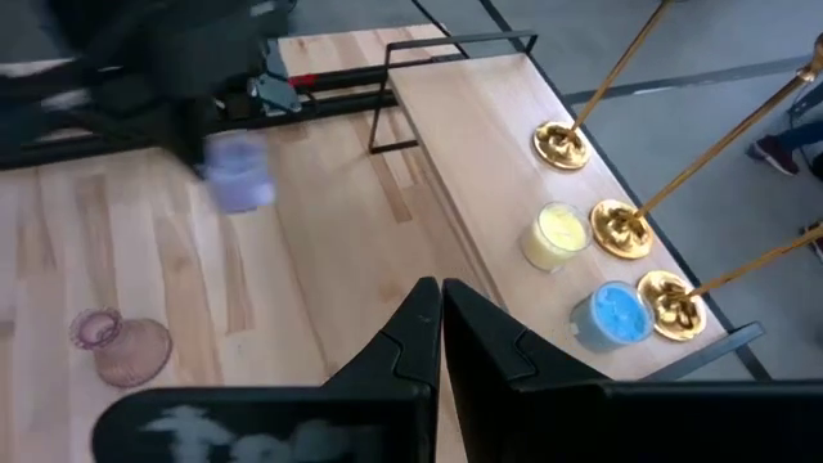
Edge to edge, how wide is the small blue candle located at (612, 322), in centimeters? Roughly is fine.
6

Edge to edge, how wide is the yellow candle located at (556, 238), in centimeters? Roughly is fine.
4

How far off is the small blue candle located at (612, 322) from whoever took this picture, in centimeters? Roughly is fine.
34

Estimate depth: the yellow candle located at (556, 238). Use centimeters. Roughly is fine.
36

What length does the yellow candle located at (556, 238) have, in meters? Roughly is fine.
0.06

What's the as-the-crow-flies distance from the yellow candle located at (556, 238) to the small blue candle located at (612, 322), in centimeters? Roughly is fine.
8

